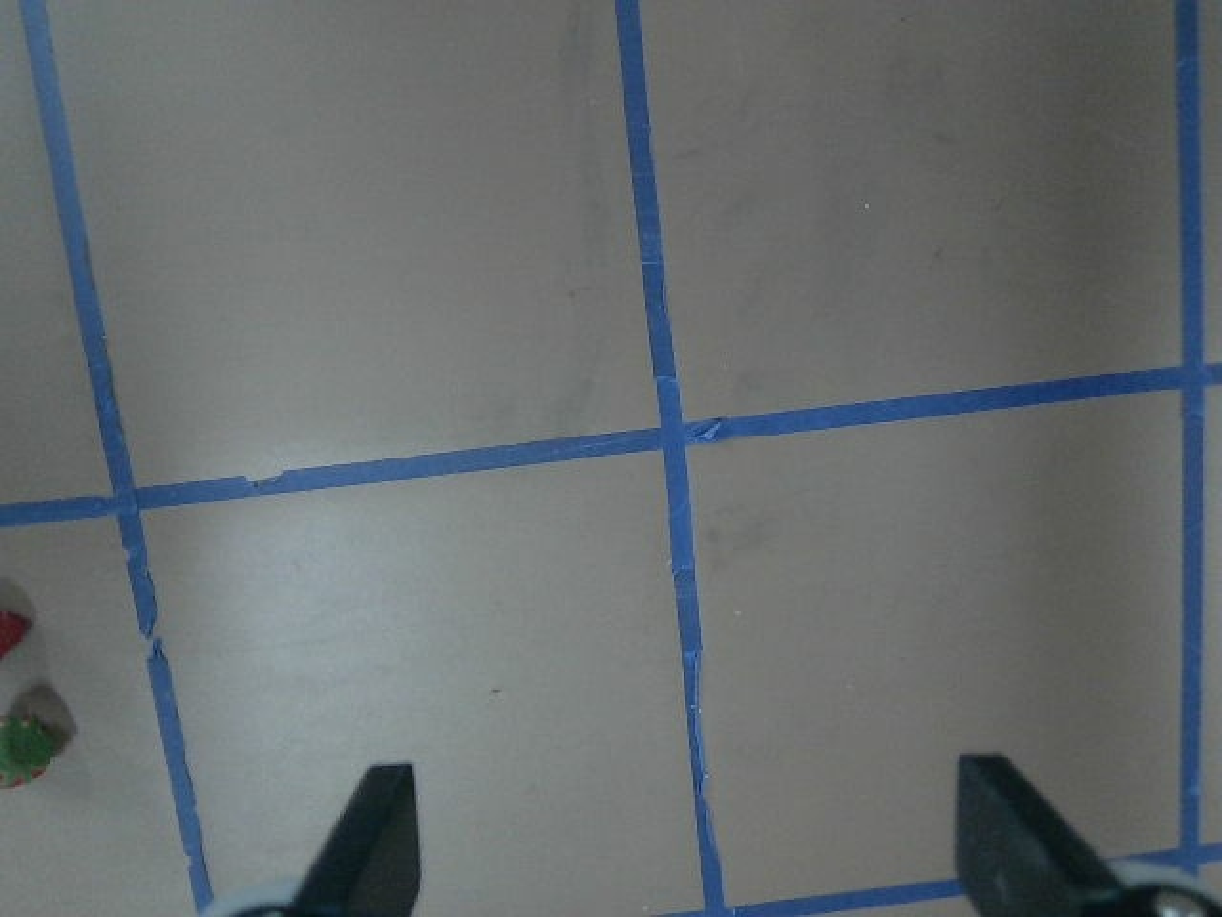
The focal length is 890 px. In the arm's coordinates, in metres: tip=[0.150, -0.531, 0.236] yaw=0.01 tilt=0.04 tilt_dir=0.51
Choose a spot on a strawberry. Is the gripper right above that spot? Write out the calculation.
Strawberry: pixel (14, 625)
Going straight down, the gripper lands at: (629, 543)
Offset right in the image ≈ -0.274 m
Offset up in the image ≈ -0.028 m
Image right, in the arm's axes = (cos(yaw), sin(yaw)) = (cos(0.01), sin(0.01)) = (1.000, 0.010)
Image up, in the arm's axes = (-sin(yaw), cos(yaw)) = (-0.010, 1.000)
Move = offset right · image right + offset up · image up = -0.274 · (1.000, 0.010) + (-0.028) · (-0.010, 1.000) = (-0.274, -0.031) m
New position = tip + move = (0.150, -0.531) + (-0.274, -0.031) = (-0.124, -0.562) m
Distance to move = √((-0.274)² + (-0.031)²) = 0.276 m
Lined up (within 0.02 m)? 0.276 ≥ 0.02, so no
